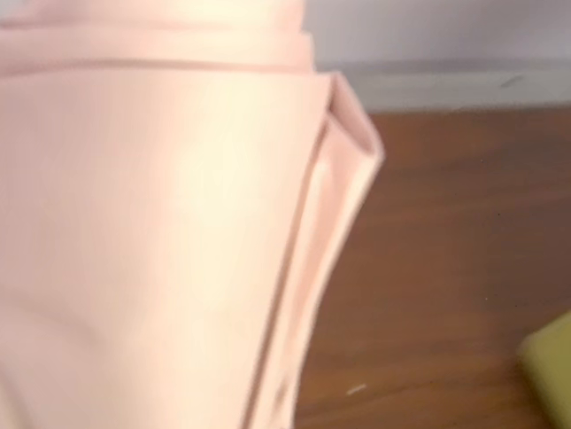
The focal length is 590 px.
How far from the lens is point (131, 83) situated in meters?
0.066

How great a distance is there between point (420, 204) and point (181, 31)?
0.343 metres

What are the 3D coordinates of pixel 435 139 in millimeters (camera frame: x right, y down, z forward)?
(91, -47, 435)

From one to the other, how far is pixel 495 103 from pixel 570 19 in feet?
0.246

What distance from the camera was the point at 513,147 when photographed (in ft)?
1.489

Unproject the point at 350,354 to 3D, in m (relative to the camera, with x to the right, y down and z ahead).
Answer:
(0.028, 0.067, 0.333)

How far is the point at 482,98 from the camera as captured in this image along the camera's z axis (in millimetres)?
475

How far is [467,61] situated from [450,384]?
24.3 cm

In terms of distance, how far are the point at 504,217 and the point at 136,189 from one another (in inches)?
14.99

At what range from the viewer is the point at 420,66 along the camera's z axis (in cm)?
47.9

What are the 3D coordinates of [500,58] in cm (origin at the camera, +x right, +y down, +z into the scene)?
(15.1, -11.1, 50.4)

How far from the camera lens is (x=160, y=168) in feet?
0.215

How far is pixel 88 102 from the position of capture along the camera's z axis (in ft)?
0.216

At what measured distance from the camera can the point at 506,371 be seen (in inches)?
14.24

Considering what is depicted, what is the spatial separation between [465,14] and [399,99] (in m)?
0.066

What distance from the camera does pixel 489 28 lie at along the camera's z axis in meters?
0.467

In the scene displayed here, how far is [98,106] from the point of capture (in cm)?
6.6
